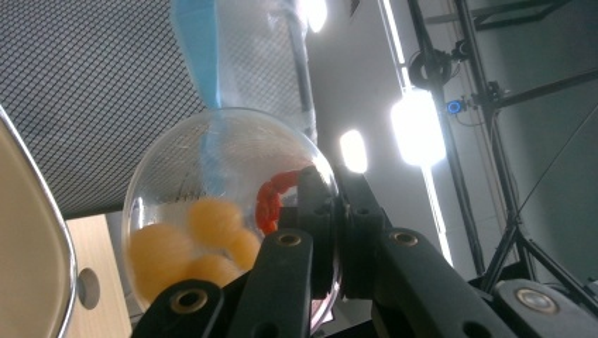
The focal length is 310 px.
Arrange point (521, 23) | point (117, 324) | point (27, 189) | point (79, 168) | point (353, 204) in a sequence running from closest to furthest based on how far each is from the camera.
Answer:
point (353, 204)
point (27, 189)
point (79, 168)
point (117, 324)
point (521, 23)

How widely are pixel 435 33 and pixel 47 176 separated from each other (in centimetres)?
245.9

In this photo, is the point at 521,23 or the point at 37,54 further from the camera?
the point at 521,23

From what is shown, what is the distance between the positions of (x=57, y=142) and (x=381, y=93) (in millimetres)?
2774

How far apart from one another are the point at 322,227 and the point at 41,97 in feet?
0.66

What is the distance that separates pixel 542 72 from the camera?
2.19 metres

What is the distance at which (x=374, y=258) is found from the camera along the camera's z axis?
75 millimetres

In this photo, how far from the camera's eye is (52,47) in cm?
18.1

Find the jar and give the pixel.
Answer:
[212, 211]

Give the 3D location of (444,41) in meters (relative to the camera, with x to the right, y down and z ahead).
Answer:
(1.039, -0.904, 2.161)

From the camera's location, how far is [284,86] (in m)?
0.19

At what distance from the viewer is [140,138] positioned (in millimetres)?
204

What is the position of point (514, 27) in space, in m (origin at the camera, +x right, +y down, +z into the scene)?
(1.591, -1.046, 2.244)

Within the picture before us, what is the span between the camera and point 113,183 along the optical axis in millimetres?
227

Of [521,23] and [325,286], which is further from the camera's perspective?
[521,23]

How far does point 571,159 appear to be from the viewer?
222.7cm

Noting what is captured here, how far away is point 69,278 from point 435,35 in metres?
2.50

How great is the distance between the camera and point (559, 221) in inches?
92.44
